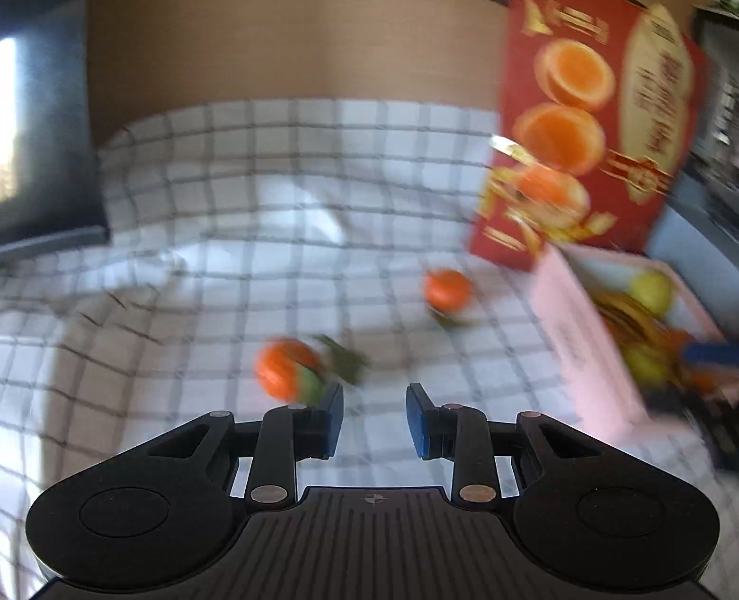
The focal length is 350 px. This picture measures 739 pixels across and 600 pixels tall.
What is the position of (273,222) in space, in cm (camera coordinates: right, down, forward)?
(-9.6, -7.7, 33.9)

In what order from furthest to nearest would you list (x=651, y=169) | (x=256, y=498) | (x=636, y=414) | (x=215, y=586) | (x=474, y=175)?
(x=474, y=175), (x=651, y=169), (x=636, y=414), (x=256, y=498), (x=215, y=586)

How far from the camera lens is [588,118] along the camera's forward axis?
0.851 feet

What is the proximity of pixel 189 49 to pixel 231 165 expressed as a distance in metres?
0.147

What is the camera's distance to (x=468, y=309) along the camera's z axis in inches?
13.26

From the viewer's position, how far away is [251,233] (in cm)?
33.4

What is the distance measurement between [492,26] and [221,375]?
0.439 meters

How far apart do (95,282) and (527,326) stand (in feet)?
1.519

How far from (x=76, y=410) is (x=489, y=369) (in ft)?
1.128

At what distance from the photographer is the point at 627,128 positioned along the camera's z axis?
0.255 m

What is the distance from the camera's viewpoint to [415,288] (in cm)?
35.6

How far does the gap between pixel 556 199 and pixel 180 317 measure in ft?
1.281

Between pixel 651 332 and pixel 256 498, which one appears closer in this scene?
pixel 256 498

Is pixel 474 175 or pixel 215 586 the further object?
pixel 474 175

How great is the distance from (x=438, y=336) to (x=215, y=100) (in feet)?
1.093

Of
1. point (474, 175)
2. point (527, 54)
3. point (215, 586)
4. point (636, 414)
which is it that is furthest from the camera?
point (474, 175)

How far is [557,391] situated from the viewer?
26.6 centimetres

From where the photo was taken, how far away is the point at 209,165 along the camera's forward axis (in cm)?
31.5

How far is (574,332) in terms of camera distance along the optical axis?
0.267m

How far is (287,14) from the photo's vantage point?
0.857ft

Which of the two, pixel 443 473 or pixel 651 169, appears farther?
pixel 651 169

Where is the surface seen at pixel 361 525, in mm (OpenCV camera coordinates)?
(-1, 39, 52)

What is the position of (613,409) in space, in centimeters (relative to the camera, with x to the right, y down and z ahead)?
(17.7, 7.8, 20.3)
